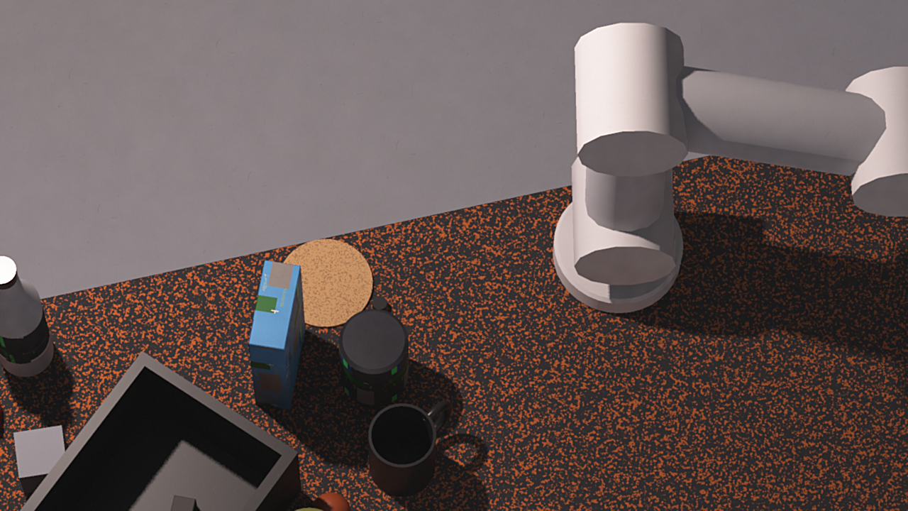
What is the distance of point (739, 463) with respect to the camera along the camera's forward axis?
3351mm

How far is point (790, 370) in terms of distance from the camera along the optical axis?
11.136 feet

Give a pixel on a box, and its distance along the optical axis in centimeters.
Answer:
(277, 334), 320.5 centimeters

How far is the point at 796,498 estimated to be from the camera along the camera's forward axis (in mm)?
3337

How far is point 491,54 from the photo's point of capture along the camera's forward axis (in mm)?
4537

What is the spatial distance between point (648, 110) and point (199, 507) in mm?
687

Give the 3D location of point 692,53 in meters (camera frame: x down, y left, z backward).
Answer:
(-0.296, -0.350, -4.543)

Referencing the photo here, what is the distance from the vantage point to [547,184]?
4.457 m

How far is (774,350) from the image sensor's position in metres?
3.403

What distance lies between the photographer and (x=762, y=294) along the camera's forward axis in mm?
3429

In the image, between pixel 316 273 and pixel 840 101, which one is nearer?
pixel 840 101

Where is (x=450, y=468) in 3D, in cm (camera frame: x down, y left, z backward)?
(23.0, 0.3, -334.3)

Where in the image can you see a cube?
(37, 454)

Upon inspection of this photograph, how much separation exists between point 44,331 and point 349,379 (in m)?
0.329

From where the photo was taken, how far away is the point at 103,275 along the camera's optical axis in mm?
4391

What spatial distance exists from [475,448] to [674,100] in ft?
1.685

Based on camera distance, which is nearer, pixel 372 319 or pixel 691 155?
pixel 372 319

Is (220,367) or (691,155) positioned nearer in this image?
(220,367)

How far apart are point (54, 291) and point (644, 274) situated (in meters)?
1.292
